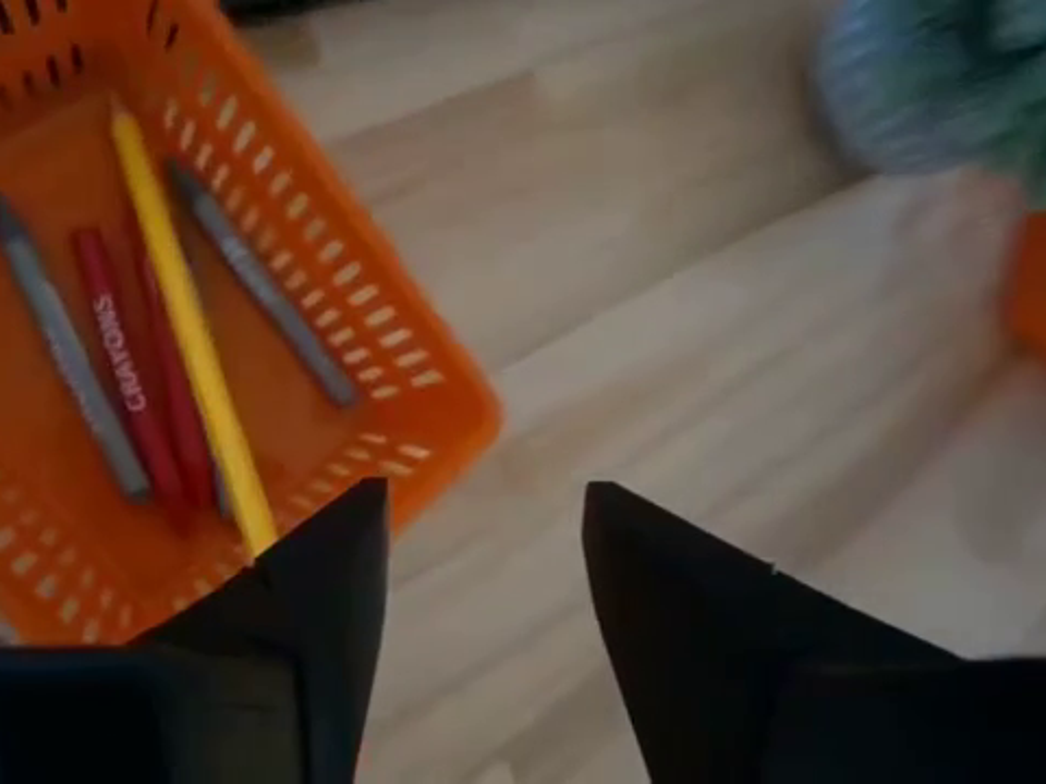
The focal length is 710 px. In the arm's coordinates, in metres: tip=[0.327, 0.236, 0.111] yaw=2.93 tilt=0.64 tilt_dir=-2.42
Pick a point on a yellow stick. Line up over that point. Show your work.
Yellow stick: pixel (188, 327)
Going straight down, the gripper lands at: (312, 513)
Offset right in the image ≈ -0.041 m
Offset up in the image ≈ 0.051 m
Image right, in the arm's axes = (cos(yaw), sin(yaw)) = (cos(2.93), sin(2.93)) = (-0.978, 0.210)
Image up, in the arm's axes = (-sin(yaw), cos(yaw)) = (-0.210, -0.978)
Move = offset right × image right + offset up × image up = -0.041 × (-0.978, 0.210) + 0.051 × (-0.210, -0.978) = (0.029, -0.058) m
Target = tip + move = (0.327, 0.236) + (0.029, -0.058) = (0.356, 0.178) m
Distance to move = √(0.029² + (-0.058)²) = 0.065 m
Lined up before moving (within 0.02 m)? 0.065 ≥ 0.02, so no
